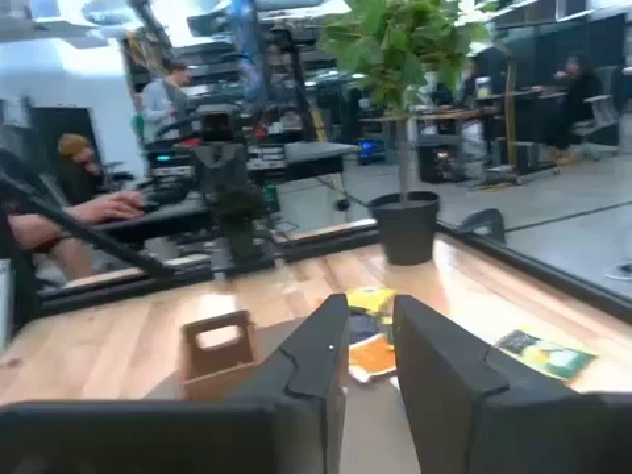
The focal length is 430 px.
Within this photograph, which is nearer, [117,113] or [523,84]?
[117,113]

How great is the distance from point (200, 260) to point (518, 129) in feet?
15.826

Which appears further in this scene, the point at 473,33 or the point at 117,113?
the point at 117,113

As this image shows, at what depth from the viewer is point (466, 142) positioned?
4.992 meters

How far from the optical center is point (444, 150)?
16.796ft

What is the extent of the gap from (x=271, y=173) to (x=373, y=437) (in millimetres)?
396

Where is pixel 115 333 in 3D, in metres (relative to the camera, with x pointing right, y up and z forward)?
(-0.281, -0.136, 0.605)

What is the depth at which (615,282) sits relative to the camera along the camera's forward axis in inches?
85.88

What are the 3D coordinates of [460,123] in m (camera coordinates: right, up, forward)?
(1.715, 1.352, 4.988)

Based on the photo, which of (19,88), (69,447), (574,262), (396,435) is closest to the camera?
(69,447)

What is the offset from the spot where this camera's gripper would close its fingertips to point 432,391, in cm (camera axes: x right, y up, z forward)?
(0.6, -0.9, -3.3)

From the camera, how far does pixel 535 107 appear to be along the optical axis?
4587mm

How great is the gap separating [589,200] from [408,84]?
377.3 cm

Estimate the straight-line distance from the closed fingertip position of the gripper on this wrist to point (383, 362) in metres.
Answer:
0.335

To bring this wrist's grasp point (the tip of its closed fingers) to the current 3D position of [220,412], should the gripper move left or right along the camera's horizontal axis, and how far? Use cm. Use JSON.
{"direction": "left", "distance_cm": 2.3}

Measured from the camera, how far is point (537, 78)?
450.6cm

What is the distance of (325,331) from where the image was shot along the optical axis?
0.081 meters

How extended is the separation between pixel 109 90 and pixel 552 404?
15.898 feet

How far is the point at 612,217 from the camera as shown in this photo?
10.173 ft

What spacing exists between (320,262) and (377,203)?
143 millimetres

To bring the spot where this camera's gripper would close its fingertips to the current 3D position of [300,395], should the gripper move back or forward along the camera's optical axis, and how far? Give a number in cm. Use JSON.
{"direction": "back", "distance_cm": 5.0}

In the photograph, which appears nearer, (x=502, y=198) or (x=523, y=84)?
(x=502, y=198)

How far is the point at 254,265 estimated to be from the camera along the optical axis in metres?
0.753

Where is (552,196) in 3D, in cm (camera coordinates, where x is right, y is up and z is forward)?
(222.6, 37.8, 390.4)

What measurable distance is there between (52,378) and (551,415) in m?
0.598

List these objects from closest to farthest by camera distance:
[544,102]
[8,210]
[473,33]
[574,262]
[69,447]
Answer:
[69,447] → [473,33] → [8,210] → [574,262] → [544,102]

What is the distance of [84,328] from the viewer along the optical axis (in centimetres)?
63.7
